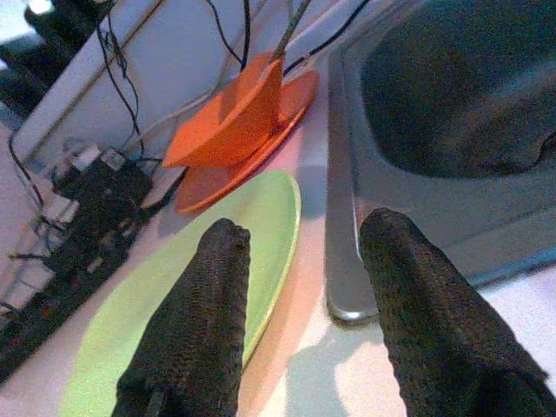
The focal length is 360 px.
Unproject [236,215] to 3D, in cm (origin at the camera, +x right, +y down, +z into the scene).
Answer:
(-3.7, 0.4, 29.6)

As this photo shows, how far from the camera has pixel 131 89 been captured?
0.580 meters

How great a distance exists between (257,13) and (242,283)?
1.642ft

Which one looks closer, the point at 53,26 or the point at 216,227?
the point at 216,227

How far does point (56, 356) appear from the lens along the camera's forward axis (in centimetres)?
40.0

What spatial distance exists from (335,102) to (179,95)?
0.334 meters

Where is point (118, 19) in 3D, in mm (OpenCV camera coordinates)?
(-235, -278, 500)

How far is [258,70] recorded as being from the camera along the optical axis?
1.423ft

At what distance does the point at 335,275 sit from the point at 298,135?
0.677 feet

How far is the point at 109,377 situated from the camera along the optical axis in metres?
0.263

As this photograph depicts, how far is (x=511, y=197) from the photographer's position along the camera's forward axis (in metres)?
0.142

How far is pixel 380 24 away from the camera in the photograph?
415mm

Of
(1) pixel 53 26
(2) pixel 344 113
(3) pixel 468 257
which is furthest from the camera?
(1) pixel 53 26

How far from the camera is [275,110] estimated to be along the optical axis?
37.7 cm

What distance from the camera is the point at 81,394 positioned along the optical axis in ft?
0.852

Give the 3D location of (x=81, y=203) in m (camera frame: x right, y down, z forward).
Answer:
(-0.341, -0.012, 0.593)

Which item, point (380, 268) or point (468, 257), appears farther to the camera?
point (468, 257)

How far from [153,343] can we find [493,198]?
146mm

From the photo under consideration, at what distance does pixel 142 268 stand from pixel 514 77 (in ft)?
1.606

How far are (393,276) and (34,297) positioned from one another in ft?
1.785

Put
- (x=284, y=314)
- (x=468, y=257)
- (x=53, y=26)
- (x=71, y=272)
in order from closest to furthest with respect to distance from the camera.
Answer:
(x=468, y=257) < (x=284, y=314) < (x=71, y=272) < (x=53, y=26)

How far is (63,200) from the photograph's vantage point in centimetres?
58.6

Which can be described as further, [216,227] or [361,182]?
[361,182]
